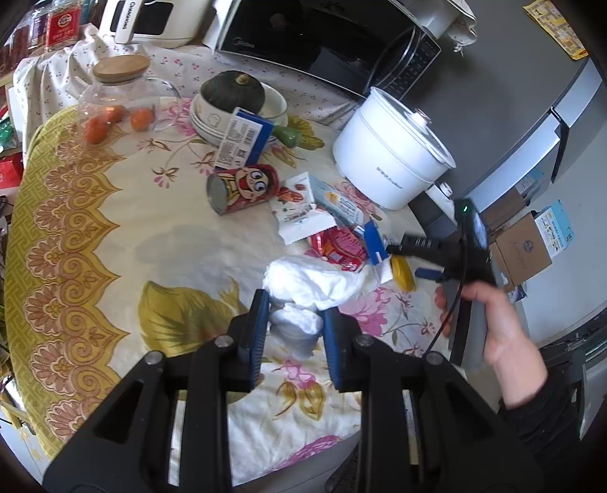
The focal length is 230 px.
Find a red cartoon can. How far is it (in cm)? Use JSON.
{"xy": [237, 189], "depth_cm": 26.0}
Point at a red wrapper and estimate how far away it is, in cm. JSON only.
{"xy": [338, 245], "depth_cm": 30.7}
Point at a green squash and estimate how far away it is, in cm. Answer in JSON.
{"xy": [230, 89], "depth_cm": 27.9}
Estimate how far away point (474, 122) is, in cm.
43.7
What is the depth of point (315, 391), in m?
0.219
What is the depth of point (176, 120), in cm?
33.0
